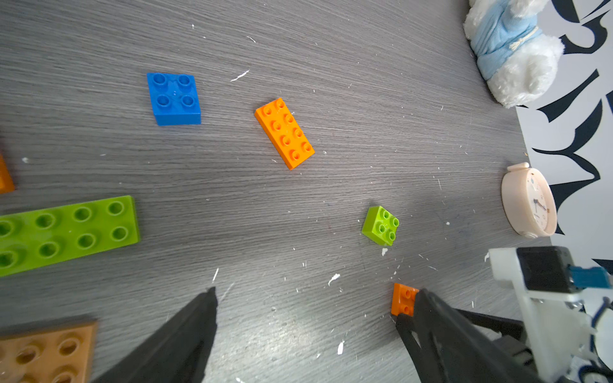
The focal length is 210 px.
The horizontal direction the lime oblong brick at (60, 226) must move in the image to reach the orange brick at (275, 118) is right.
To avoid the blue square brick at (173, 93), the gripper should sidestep right.
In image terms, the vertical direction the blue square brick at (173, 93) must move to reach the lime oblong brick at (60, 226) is down.
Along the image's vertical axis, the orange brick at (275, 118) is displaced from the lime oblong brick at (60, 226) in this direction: up.
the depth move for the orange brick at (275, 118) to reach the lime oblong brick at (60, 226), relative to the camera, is closer
